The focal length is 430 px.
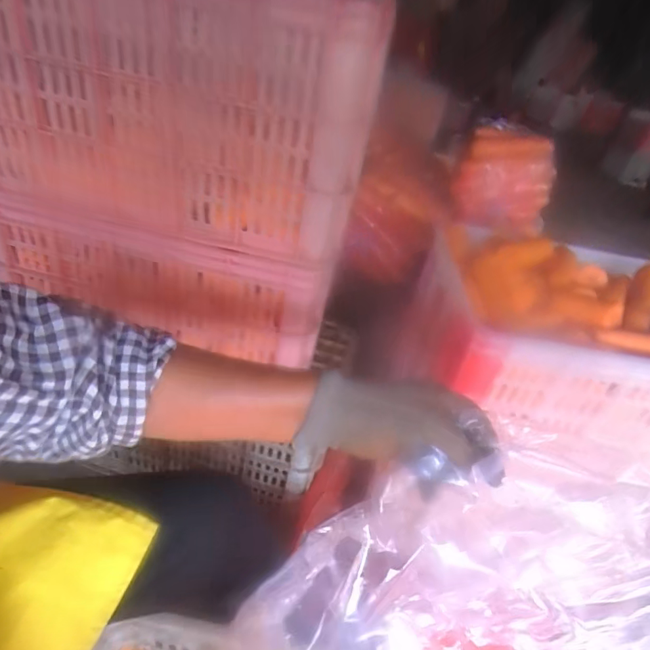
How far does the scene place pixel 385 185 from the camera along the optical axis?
3.172ft

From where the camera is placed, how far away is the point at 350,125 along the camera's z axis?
512mm

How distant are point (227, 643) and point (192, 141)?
538 millimetres

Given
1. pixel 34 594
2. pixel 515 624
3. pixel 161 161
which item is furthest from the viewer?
pixel 161 161

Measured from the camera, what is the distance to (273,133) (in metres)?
0.478

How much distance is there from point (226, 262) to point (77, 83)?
0.250m

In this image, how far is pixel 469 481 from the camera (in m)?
0.318

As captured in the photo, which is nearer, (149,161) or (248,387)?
(248,387)

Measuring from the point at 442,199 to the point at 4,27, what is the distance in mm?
817

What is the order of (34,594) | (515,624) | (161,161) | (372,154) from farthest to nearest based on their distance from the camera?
(372,154), (161,161), (34,594), (515,624)

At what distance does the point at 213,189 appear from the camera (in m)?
0.509

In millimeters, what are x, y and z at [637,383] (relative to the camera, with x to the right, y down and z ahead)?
(379, 71, 527)

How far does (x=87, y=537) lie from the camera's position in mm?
382

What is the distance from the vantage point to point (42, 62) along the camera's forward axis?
0.456 m

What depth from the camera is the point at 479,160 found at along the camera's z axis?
1.010m

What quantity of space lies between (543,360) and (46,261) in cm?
65.6

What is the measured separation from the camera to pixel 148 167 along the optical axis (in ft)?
1.666

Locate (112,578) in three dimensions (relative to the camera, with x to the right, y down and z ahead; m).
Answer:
(-0.185, 0.221, 0.379)

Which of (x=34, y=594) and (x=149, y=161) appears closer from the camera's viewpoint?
(x=34, y=594)

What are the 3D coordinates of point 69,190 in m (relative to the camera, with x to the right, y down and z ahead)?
(-0.316, -0.167, 0.538)

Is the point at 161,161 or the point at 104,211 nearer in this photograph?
the point at 161,161

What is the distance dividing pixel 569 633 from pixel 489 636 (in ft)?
0.167

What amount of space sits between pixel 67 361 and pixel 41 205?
39.4 cm
